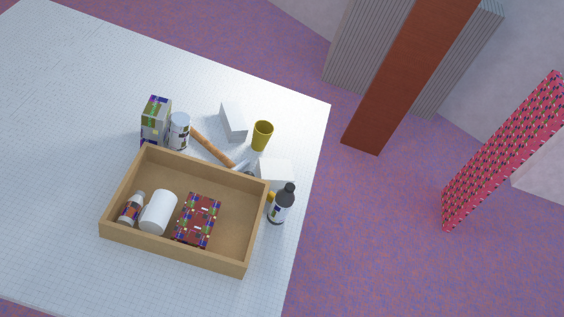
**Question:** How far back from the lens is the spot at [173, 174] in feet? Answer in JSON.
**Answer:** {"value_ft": 5}

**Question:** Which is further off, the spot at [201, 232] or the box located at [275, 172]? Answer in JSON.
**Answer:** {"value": "box located at [275, 172]"}

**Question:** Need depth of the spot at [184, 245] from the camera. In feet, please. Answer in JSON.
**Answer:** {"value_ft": 4}

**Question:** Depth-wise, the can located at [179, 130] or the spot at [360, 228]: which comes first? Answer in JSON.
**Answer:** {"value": "can located at [179, 130]"}

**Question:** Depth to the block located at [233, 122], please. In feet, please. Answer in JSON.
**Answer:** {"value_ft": 5}

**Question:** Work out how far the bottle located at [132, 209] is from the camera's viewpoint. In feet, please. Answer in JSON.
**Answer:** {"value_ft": 4}

